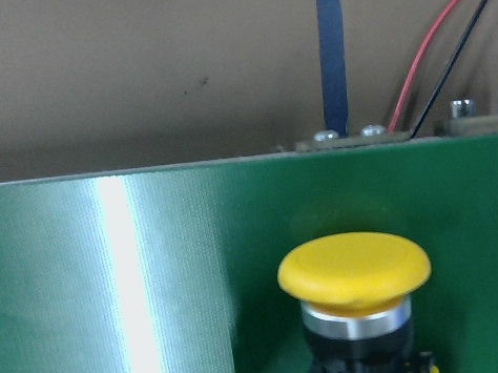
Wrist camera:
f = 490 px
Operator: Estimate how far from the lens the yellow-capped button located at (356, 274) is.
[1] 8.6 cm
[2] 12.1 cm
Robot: 2
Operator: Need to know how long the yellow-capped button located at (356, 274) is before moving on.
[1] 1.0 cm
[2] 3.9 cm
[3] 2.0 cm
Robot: 2
